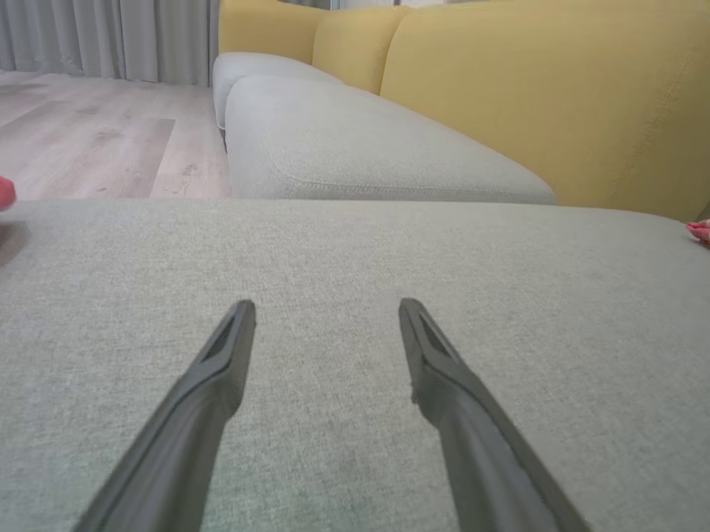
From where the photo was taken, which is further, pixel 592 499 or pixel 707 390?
pixel 707 390

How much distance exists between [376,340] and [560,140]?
2.504ft

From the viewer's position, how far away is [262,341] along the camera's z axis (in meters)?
0.166

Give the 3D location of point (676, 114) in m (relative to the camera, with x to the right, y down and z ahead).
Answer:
(0.523, -0.248, 0.617)

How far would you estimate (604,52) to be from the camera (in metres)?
0.685

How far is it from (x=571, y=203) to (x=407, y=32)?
976mm

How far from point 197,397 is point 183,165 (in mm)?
1537

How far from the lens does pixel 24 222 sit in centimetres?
22.6

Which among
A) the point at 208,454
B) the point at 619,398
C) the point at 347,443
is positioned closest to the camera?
the point at 208,454

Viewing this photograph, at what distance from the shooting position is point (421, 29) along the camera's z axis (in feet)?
4.139

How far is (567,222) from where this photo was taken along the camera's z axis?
397 millimetres

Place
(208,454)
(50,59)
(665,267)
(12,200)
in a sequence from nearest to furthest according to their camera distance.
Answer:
(208,454) < (12,200) < (665,267) < (50,59)

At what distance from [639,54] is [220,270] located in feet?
2.578

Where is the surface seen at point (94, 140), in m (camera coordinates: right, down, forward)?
(-1.137, -0.555, 1.489)

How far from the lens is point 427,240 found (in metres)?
0.291

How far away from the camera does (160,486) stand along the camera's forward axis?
0.054 m

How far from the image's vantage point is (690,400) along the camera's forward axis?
188 mm

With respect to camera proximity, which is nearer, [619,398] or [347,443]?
[347,443]

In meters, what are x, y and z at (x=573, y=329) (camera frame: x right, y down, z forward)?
(0.128, 0.037, 0.219)

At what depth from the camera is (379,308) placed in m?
0.203

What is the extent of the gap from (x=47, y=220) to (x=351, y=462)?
260 mm

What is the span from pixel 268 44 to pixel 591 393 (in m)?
2.778

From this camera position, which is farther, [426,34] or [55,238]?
[426,34]
